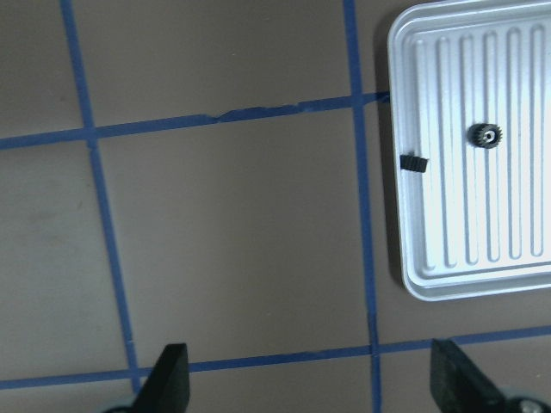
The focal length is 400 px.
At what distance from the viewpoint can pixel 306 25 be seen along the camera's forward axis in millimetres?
340

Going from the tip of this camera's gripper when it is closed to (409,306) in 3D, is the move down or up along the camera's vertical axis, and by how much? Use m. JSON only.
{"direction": "down", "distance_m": 0.040}

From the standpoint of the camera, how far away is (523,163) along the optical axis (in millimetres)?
359

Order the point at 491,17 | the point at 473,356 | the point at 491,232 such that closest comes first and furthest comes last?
the point at 491,17, the point at 491,232, the point at 473,356

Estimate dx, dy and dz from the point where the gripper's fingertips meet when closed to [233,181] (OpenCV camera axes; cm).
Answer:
(-5.2, -8.0, 20.7)

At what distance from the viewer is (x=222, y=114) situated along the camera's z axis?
356mm

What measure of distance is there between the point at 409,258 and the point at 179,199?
0.729 ft

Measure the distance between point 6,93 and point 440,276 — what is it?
16.98 inches

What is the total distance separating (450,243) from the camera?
0.38 meters

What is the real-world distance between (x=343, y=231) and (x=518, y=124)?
181 millimetres

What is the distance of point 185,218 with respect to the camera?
0.38 m

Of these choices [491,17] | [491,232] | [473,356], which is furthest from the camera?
[473,356]

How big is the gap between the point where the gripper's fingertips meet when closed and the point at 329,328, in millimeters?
246

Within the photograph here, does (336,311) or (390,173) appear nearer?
(390,173)

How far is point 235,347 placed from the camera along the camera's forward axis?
0.40 metres

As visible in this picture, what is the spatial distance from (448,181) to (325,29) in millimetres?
173

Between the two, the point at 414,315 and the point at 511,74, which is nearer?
the point at 511,74

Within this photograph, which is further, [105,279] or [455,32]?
[105,279]

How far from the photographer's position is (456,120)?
35.3 centimetres

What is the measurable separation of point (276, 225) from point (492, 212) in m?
0.20

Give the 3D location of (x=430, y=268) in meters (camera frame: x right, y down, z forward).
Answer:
(0.145, 0.059, 0.379)

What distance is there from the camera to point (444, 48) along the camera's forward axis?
1.118ft

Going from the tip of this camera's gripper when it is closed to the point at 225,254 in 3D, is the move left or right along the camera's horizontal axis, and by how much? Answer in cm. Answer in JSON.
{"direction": "left", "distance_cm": 6.1}

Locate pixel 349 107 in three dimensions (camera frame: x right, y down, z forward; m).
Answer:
(0.064, -0.087, 0.353)

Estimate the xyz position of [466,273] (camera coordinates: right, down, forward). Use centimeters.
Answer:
(17.9, 6.3, 38.0)

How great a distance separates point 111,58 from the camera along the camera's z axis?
34.7 cm

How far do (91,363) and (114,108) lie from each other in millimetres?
256
